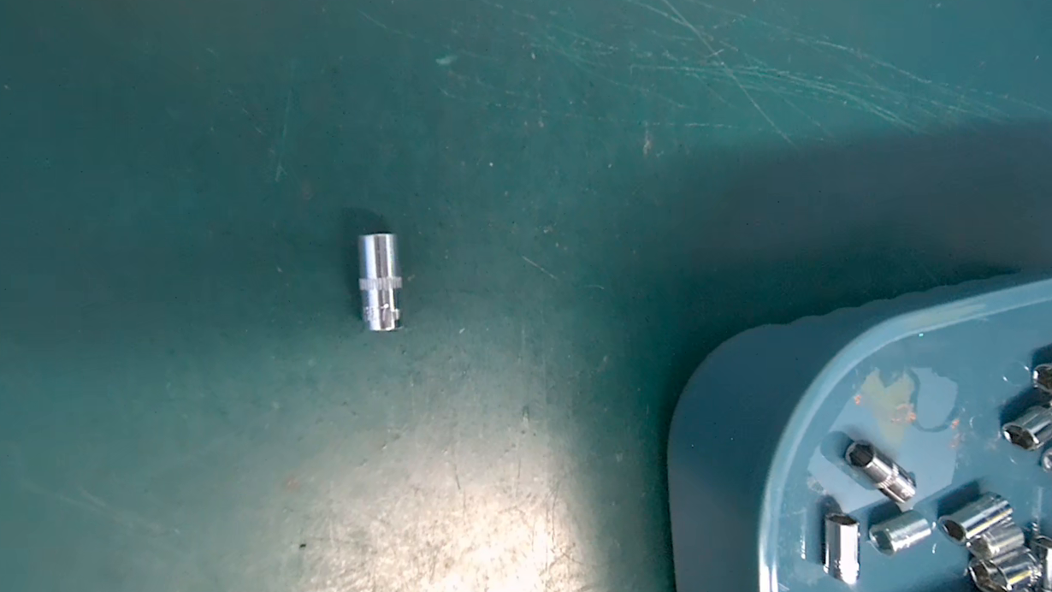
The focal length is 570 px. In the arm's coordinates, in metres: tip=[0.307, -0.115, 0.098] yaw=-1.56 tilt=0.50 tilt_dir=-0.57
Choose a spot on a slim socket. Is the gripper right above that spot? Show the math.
Slim socket: pixel (985, 512)
Spot straight below the gripper: (435, 423)
Error right in the picture ~ 0.224 m
Error up in the picture ~ -0.054 m
Picture right, in the arm's axes = (cos(yaw), sin(yaw)) = (cos(-1.56), sin(-1.56)) = (0.011, -1.000)
Picture up, in the arm's axes = (-sin(yaw), cos(yaw)) = (1.000, 0.011)
Move = error right * picture right + error up * picture up = 0.224 * (0.011, -1.000) + (-0.054) * (1.000, 0.011) = (-0.052, -0.225) m
Target = tip + move = (0.307, -0.115) + (-0.052, -0.225) = (0.255, -0.340) m
Distance to move = sqrt((-0.052)**2 + (-0.225)**2) = 0.231 m
Lined up (within 0.02 m)? 0.231 >= 0.02, so no
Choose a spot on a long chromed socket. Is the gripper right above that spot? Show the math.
Long chromed socket: pixel (871, 463)
Spot straight below the gripper: (435, 423)
Error right in the picture ~ 0.163 m
Error up in the picture ~ -0.028 m
Picture right, in the arm's axes = (cos(yaw), sin(yaw)) = (cos(-1.56), sin(-1.56)) = (0.011, -1.000)
Picture up, in the arm's axes = (-sin(yaw), cos(yaw)) = (1.000, 0.011)
Move = error right * picture right + error up * picture up = 0.163 * (0.011, -1.000) + (-0.028) * (1.000, 0.011) = (-0.026, -0.163) m
Target = tip + move = (0.307, -0.115) + (-0.026, -0.163) = (0.281, -0.278) m
Distance to move = sqrt((-0.026)**2 + (-0.163)**2) = 0.165 m
Lined up (within 0.02 m)? 0.165 >= 0.02, so no
